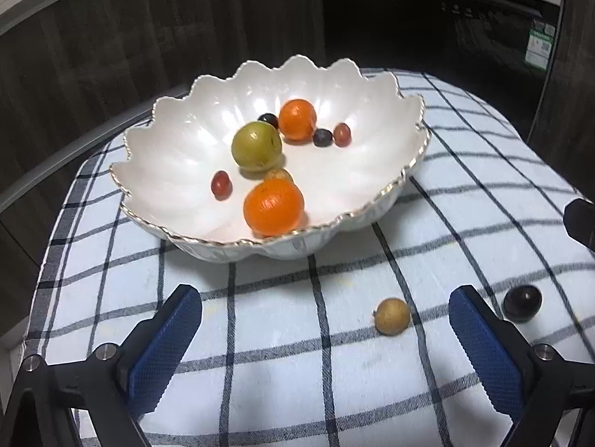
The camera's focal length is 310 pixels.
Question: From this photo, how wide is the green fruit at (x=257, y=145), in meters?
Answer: ~0.047 meters

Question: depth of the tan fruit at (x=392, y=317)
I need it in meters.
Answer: ~0.174 meters

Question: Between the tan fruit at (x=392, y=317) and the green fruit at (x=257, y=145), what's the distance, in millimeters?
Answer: ~184 millimeters

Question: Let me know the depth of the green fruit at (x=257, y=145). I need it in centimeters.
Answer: ~27.0 centimeters

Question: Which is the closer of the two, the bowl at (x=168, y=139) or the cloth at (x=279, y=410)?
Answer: the cloth

